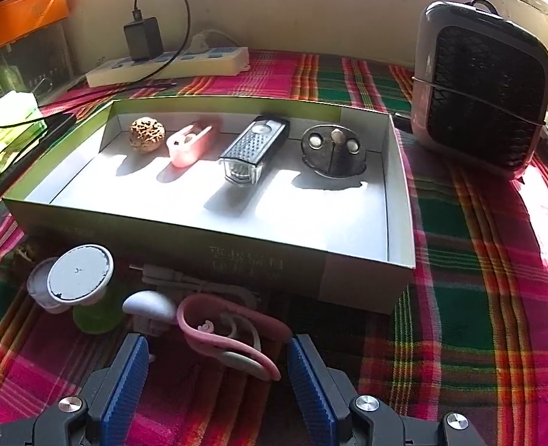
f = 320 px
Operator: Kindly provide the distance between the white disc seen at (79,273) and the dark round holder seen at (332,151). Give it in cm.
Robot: Roughly 17.1 cm.
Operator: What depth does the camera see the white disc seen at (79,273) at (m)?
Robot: I'd say 0.121 m.
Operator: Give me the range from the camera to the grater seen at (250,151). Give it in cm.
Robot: 20.3 cm, roughly.
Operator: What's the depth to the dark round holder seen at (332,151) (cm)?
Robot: The dark round holder seen at (332,151) sits about 21.5 cm away.
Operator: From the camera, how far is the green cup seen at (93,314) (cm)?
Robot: Roughly 13.4 cm from the viewpoint.
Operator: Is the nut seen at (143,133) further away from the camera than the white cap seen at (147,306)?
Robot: Yes
